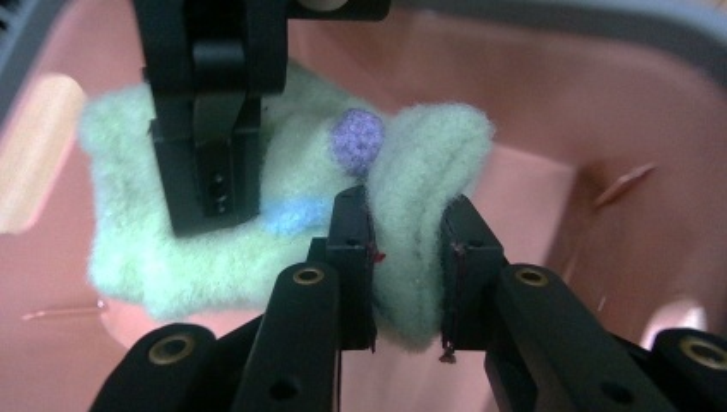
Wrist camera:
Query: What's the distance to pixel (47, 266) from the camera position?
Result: 19.9 centimetres
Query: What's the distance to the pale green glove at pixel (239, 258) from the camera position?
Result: 9.0 centimetres
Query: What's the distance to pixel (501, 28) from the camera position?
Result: 9.7 centimetres
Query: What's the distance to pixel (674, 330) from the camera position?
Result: 6.0 centimetres
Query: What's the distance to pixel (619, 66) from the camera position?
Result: 8.9 centimetres
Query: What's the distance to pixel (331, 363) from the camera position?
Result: 5.1 centimetres
